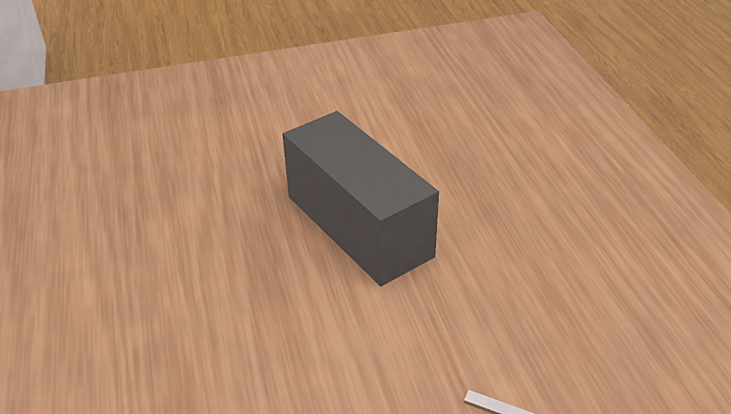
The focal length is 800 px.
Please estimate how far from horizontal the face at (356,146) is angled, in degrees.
0

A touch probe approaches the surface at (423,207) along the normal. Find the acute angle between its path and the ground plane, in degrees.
0

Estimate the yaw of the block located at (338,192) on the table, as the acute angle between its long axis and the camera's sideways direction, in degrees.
54

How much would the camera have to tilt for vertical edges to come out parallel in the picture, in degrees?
41

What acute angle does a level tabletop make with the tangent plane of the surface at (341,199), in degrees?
90

